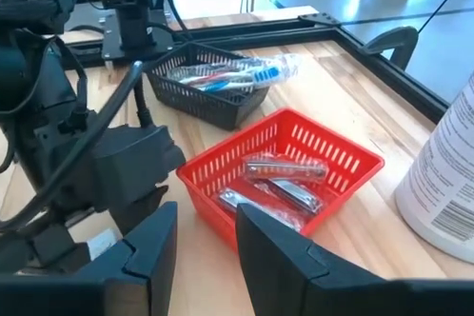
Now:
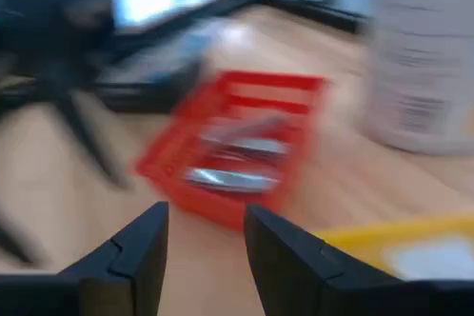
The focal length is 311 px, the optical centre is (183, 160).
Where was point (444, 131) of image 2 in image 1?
[471, 241]
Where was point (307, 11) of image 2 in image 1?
[376, 66]
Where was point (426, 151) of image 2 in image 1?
[447, 251]
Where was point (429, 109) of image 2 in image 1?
[466, 218]
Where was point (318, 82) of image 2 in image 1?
[372, 158]
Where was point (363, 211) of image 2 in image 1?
hidden
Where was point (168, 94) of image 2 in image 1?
[224, 110]
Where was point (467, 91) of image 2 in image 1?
out of view
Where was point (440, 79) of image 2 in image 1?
out of view
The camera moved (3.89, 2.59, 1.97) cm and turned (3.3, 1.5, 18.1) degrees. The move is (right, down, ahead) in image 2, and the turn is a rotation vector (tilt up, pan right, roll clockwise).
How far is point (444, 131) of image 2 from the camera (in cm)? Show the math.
Match in image 1: (471, 241)
Lens distortion: small
Without the rotation = (471, 241) rotated by (-3.3, -1.5, -18.1) degrees = (472, 166)
Disparity in y = 166 - 131 = 35 px
Pixels from centre = 166 - 160 = 6 px
Depth = (focal length * move down - pixels from centre * move ahead) / disparity = (311 * 2.59 - 6 * 1.97) / 35 = (805.49 - 11.82) / 35 = 793.67 / 35 = 22.7 cm
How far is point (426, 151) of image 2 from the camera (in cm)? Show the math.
Match in image 1: (447, 251)
Lens distortion: small
Without the rotation = (447, 251) rotated by (-3.3, -1.5, -18.1) degrees = (454, 183)
Disparity in y = 183 - 151 = 32 px
Pixels from centre = 183 - 160 = 23 px
Depth = (focal length * move down - pixels from centre * move ahead) / disparity = (311 * 2.59 - 23 * 1.97) / 32 = (805.49 - 45.31) / 32 = 760.18 / 32 = 23.8 cm
